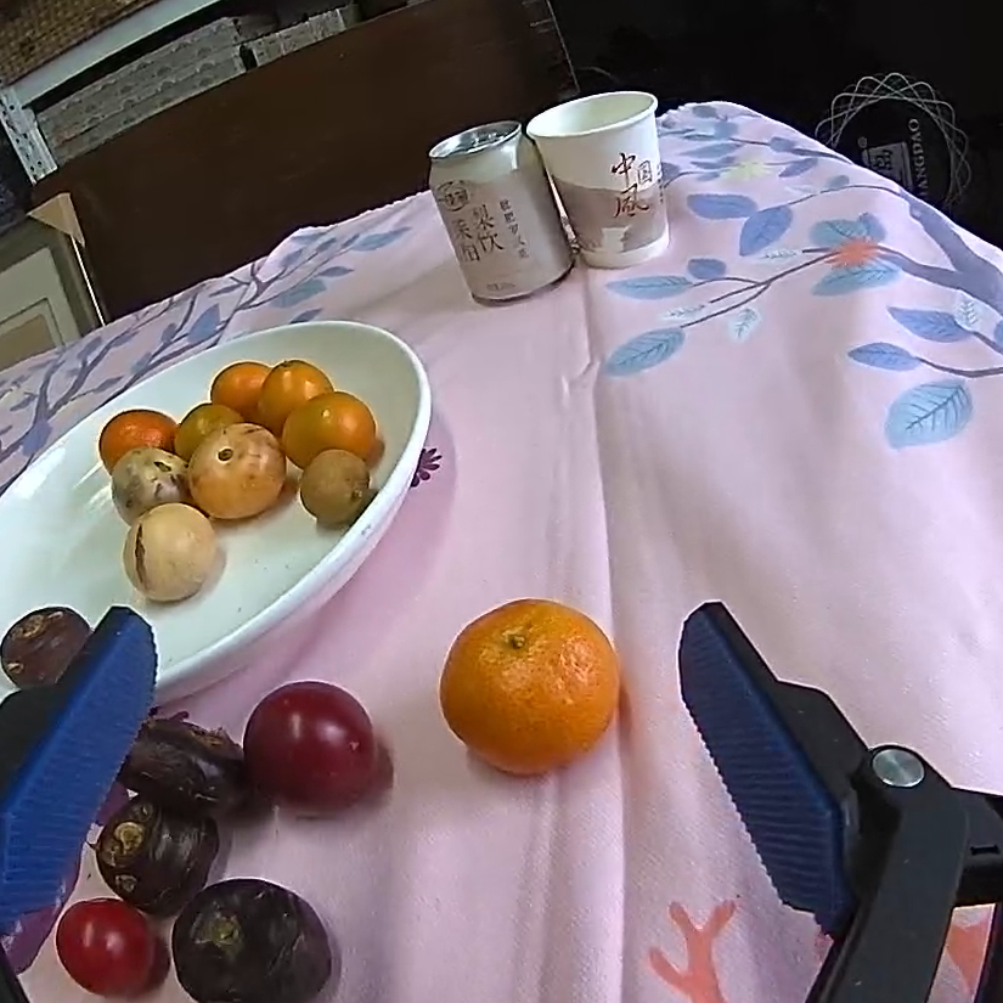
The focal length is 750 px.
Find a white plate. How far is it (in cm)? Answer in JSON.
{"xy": [48, 541], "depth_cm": 36.6}
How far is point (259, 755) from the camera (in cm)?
18.9
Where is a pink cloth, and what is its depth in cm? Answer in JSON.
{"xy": [830, 421], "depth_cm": 23.1}
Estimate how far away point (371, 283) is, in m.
0.506
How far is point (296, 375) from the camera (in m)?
0.344
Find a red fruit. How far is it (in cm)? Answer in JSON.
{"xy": [108, 947], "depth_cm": 15.2}
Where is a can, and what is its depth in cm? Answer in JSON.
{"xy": [486, 174], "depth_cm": 38.0}
